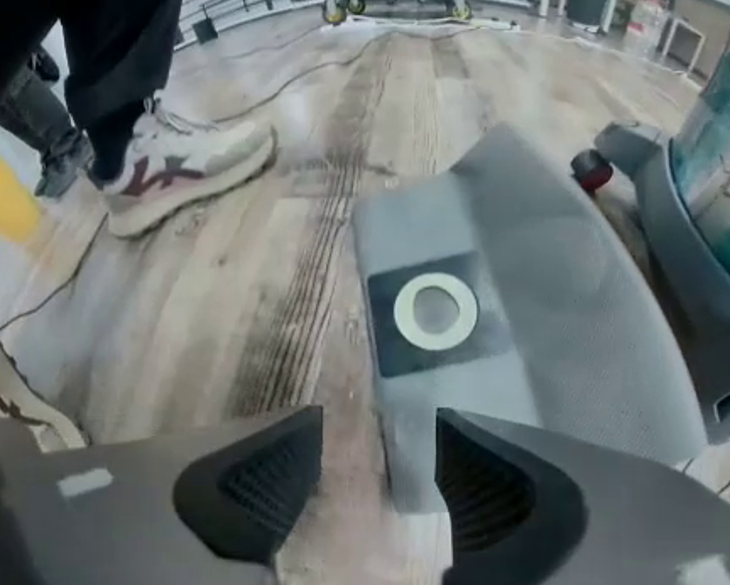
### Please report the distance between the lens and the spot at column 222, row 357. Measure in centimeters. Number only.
21.3

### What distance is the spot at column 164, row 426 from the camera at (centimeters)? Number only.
19.2

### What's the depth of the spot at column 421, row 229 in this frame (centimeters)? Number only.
23.4

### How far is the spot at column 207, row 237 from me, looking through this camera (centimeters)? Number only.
28.0

